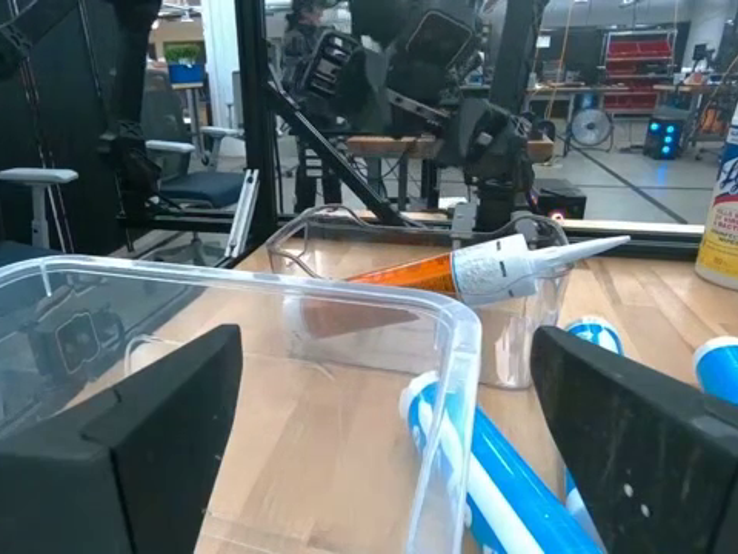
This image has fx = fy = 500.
The z-distance from the camera to point (x=651, y=145) is 179.2 in.
The range from the camera to point (x=718, y=114) is 168.6 in.
Looking through the camera, point (x=726, y=65) is about 166.2 in away.
Of point (x=149, y=234) and point (x=711, y=525), the one farther from the camera is point (x=149, y=234).
Weighing point (x=641, y=285) against point (x=684, y=442) for camera distance, the nearer is point (x=684, y=442).
